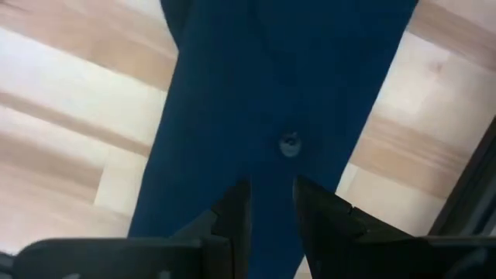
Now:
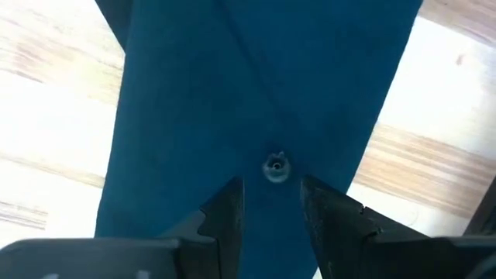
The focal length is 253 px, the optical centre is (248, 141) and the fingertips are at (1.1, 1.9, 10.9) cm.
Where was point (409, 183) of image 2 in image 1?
[396, 166]
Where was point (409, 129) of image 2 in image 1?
[397, 121]
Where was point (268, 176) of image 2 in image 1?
[282, 151]
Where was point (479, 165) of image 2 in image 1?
[452, 154]
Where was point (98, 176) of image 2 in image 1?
[146, 145]
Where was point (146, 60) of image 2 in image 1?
[194, 55]
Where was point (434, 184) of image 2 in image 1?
[416, 168]
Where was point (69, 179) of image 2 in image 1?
[122, 147]
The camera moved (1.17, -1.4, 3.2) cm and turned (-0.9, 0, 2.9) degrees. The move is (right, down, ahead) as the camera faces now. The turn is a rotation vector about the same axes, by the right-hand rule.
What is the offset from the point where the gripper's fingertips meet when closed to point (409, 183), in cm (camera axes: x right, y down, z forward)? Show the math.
In image 1: (396, 166)
Lens distortion: small
Without the rotation = (396, 166) rotated by (0.9, 0, -2.9) degrees = (397, 154)
Disparity in y = 154 − 183 = -29 px
Pixels from centre = 154 − 141 = 13 px
Depth = (focal length × move down − pixels from centre × move ahead) / disparity = (253 × (-1.4) − 13 × 3.2) / (-29) = (-354.2 − 41.6) / (-29) = -395.8 / (-29) = 13.6 cm
Right of the camera = (x − centre x) × depth / focal length = (409 − 248) × 13.6 / 253 = 8.7 cm
Down from the camera = (y − centre y) × depth / focal length = (183 − 141) × 13.6 / 253 = 2.3 cm
Offset = (right, down, depth) − fingertips = (8.7, 2.3, 13.6) − (1.1, 1.9, 10.9) = (7.6, 0.4, 2.7) cm
Would the fingertips close on that exact spot? no
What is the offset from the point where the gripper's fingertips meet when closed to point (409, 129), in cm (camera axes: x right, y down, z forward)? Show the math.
In image 1: (397, 121)
Lens distortion: small
Without the rotation = (397, 121) rotated by (0.9, 0, -2.9) degrees = (396, 109)
Disparity in y = 109 − 129 = -20 px
Pixels from centre = 109 − 141 = -32 px
Depth = (focal length × move down − pixels from centre × move ahead) / disparity = (253 × (-1.4) − (-32) × 3.2) / (-20) = (-354.2 − (-102.4)) / (-20) = -251.8 / (-20) = 12.6 cm
Right of the camera = (x − centre x) × depth / focal length = (409 − 248) × 12.6 / 253 = 8.0 cm
Down from the camera = (y − centre y) × depth / focal length = (129 − 141) × 12.6 / 253 = -0.6 cm
Offset = (right, down, depth) − fingertips = (8.0, -0.6, 12.6) − (1.1, 1.9, 10.9) = (6.9, -2.5, 1.7) cm
Would the fingertips close on that exact spot? no
